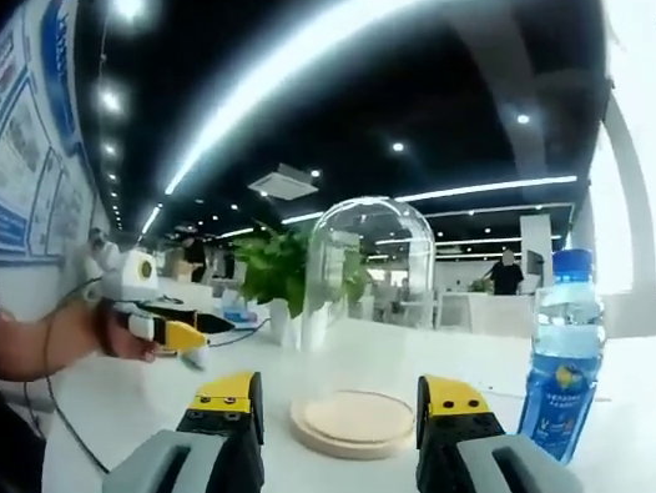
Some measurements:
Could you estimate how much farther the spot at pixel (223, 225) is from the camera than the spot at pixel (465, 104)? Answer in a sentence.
Behind the spot at pixel (465, 104), at a greater camera distance, sits the spot at pixel (223, 225), by 3.41 meters.
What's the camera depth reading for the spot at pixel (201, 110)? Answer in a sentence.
Looking through the camera, the spot at pixel (201, 110) is about 2.56 meters away.
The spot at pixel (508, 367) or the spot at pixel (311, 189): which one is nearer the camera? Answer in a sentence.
The spot at pixel (508, 367) and the spot at pixel (311, 189) differ in depth, and the closer of them is the spot at pixel (508, 367).
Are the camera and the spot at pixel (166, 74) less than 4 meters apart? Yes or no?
Yes.
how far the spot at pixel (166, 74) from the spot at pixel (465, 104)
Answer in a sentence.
distance from the spot at pixel (166, 74) to the spot at pixel (465, 104) is roughly 3.19 meters
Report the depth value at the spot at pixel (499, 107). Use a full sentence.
The distance between the camera and the spot at pixel (499, 107) comes out to 2.07 meters.
